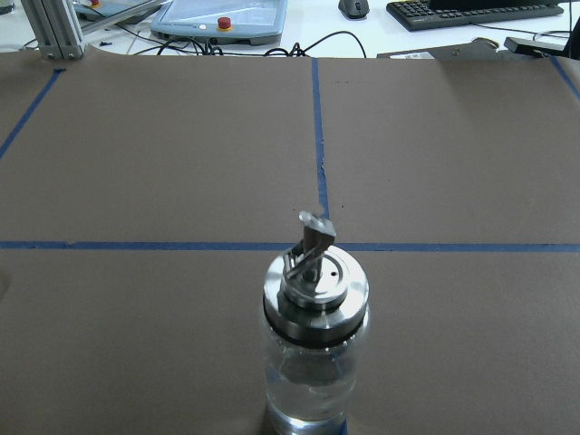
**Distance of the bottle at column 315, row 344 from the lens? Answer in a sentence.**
The camera is 19.6 cm from the bottle at column 315, row 344.

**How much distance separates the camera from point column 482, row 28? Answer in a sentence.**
It's 102.6 cm away.

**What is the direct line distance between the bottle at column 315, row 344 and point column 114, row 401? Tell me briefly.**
About 21.2 cm apart.

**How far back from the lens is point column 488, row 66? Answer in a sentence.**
That's 69.0 cm.

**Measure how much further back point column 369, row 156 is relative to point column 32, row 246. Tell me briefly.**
Roughly 10.7 cm.

